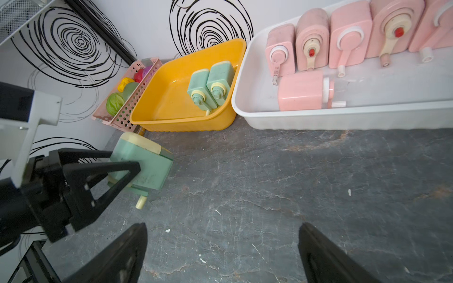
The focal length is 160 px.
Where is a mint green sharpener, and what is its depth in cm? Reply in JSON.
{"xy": [220, 77], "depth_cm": 35.2}
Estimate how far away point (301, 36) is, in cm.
29.5
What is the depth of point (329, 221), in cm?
21.5
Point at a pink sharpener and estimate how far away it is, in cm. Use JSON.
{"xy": [351, 21], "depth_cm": 25.7}
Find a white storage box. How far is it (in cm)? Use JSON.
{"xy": [401, 95], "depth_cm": 24.4}
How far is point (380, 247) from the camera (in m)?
0.184
